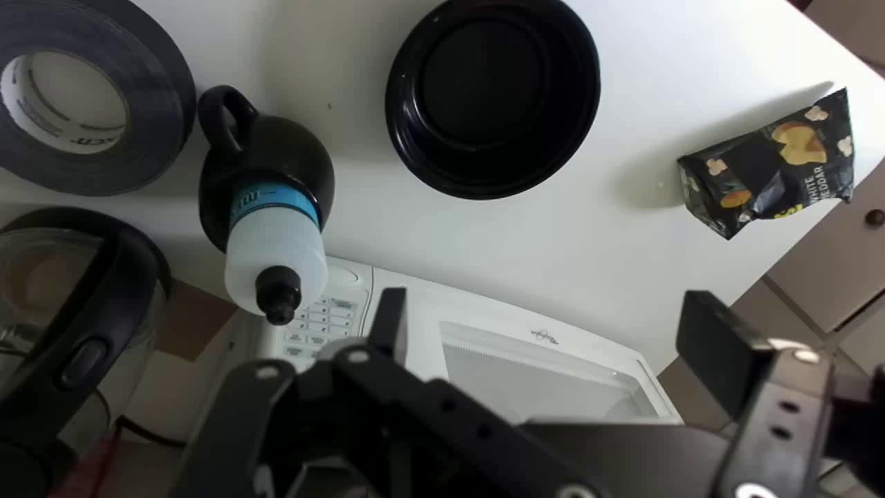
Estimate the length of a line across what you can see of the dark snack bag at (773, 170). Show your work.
Real size ≈ 9.4 cm
Edges: (760, 128), (787, 216)
Apparent size = sqrt((787 - 760)^2 + (216 - 128)^2) = 92 px
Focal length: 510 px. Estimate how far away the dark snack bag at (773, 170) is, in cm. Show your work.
Depth = focal length * real size / apparent size = 510 * 9.4 / 92 = 52.1 cm
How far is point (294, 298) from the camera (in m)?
0.307
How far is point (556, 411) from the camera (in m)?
0.557
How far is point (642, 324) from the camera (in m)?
0.702
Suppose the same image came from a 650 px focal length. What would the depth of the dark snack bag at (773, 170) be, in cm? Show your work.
Depth = focal length * real size / apparent size = 650 * 9.4 / 92 = 66.4 cm
